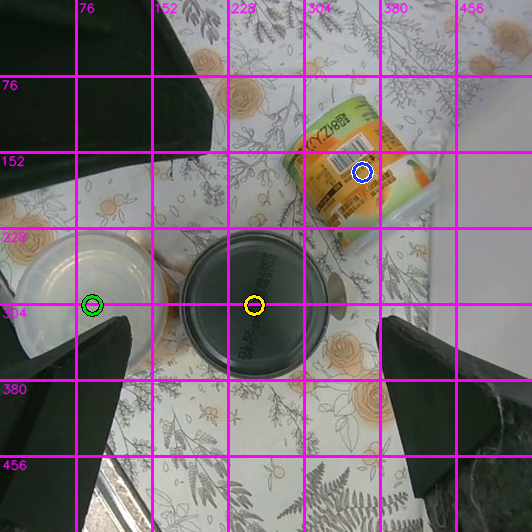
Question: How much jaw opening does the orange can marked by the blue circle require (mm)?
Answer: 70

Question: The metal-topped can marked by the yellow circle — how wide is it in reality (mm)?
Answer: 62

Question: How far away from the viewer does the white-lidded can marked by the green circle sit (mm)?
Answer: 185

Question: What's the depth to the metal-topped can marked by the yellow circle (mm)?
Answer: 188

